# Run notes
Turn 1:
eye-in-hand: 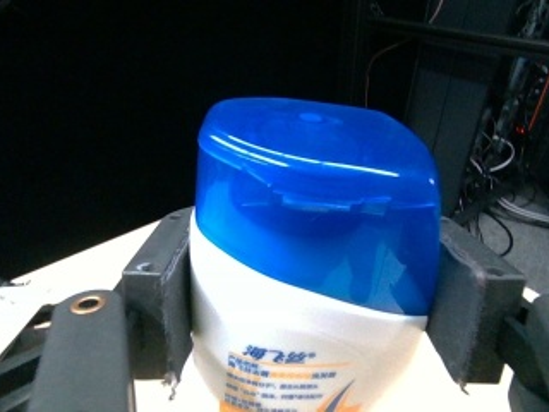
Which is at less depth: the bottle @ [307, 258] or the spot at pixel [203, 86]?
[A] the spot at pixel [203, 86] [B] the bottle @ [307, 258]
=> B
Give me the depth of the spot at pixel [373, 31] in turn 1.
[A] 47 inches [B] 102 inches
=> A
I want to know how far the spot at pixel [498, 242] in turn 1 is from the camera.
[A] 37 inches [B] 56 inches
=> B
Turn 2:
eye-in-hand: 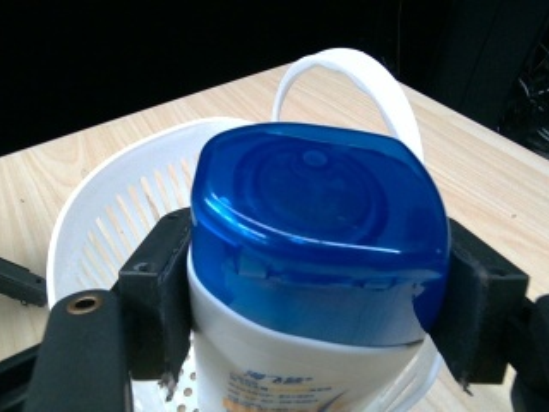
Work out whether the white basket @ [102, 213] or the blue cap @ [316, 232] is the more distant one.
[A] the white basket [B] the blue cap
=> A
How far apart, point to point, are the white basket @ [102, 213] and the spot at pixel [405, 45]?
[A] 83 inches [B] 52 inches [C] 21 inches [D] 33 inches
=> B
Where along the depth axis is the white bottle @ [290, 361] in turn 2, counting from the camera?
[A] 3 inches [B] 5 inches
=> A
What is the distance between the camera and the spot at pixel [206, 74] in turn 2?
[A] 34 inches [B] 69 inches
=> A
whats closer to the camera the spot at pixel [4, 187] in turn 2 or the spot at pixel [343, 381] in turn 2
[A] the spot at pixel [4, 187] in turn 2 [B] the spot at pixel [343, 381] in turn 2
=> B
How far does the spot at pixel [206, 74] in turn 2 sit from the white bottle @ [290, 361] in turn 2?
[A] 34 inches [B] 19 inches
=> A
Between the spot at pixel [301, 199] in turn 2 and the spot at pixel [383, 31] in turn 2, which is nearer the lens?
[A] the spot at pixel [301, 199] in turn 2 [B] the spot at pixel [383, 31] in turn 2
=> A
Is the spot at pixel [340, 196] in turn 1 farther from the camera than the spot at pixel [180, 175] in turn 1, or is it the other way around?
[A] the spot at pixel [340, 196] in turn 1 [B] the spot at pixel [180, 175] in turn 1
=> B
